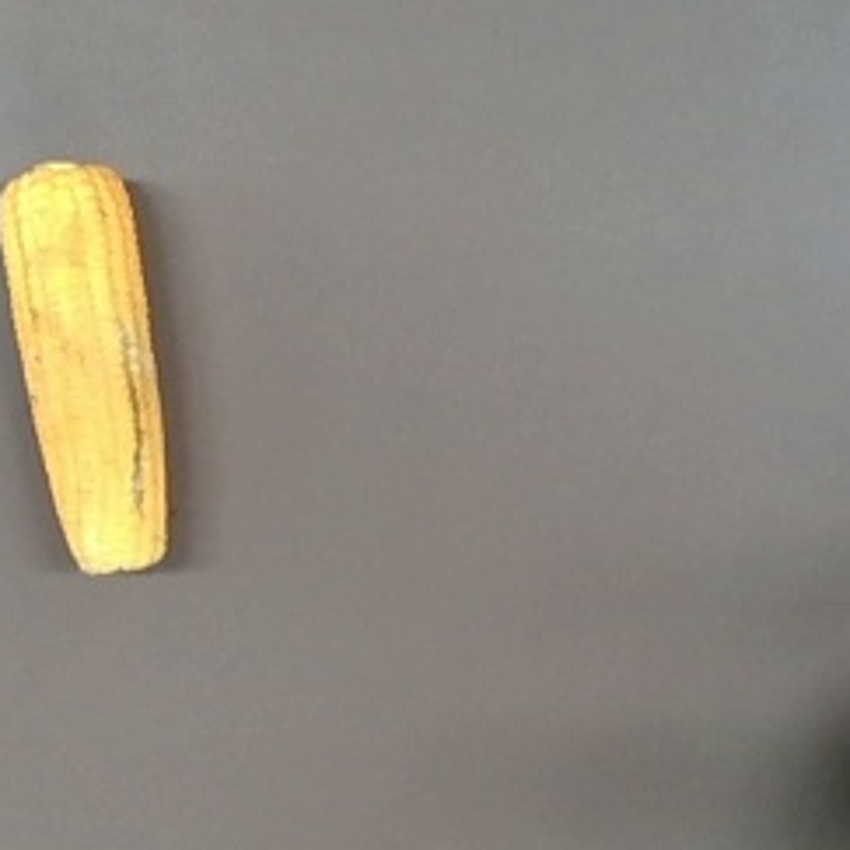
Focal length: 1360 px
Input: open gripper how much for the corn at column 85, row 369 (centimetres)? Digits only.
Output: 5.1
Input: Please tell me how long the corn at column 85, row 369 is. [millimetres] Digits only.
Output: 153
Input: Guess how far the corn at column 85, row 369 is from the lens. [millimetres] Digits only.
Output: 498
